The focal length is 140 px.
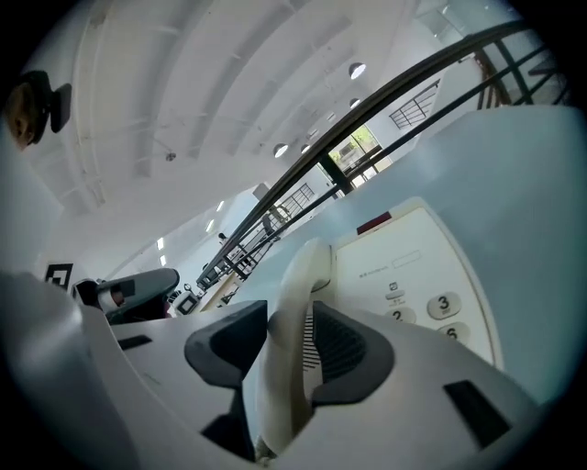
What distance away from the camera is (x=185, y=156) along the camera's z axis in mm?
3154

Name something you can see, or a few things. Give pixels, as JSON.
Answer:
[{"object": "handset", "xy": [307, 266]}]

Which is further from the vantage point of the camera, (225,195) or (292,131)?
(292,131)

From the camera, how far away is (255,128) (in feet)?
13.800

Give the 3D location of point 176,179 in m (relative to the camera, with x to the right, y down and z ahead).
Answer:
(-3.171, -1.440, 2.989)

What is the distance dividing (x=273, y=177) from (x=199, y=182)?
384.1 centimetres

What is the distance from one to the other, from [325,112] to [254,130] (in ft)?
10.339

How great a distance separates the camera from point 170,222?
277.1 centimetres

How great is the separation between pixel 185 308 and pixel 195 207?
300.8 cm

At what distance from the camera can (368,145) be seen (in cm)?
593.5

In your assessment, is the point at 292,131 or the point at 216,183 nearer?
the point at 216,183

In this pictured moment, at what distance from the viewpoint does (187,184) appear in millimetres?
3248

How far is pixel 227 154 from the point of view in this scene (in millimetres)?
4529

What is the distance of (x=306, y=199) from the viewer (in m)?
7.192

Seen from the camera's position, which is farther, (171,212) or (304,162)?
(171,212)

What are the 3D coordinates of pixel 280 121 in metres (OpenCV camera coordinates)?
(-0.505, -4.420, 4.665)

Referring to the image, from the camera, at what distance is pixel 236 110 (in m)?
3.023

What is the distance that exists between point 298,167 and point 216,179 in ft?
14.638
